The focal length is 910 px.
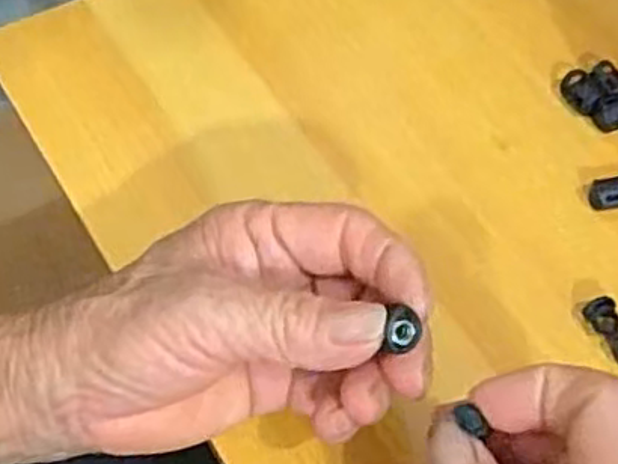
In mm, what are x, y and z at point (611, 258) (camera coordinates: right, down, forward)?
(119, 11, 352)

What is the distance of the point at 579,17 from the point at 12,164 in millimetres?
839

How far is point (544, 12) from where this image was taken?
1.459ft

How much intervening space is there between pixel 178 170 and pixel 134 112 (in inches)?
1.52

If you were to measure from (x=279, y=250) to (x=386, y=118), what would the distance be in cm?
13.2

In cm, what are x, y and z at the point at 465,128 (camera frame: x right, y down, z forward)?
(6.8, -4.4, 39.7)

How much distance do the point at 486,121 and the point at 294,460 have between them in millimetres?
177

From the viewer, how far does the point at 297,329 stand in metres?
0.263

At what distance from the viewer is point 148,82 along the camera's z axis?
418 millimetres

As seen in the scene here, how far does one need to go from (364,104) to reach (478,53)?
0.204 ft

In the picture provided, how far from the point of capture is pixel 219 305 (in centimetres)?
26.2

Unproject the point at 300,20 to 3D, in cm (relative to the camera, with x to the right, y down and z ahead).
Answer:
(-0.3, -9.8, 43.9)

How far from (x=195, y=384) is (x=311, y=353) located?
1.55 inches

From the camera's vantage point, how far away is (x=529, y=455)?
25.1 centimetres

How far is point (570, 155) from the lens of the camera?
0.385 m

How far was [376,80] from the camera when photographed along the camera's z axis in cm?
41.3

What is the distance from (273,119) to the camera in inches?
15.92

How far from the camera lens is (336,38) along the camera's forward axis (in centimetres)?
42.9
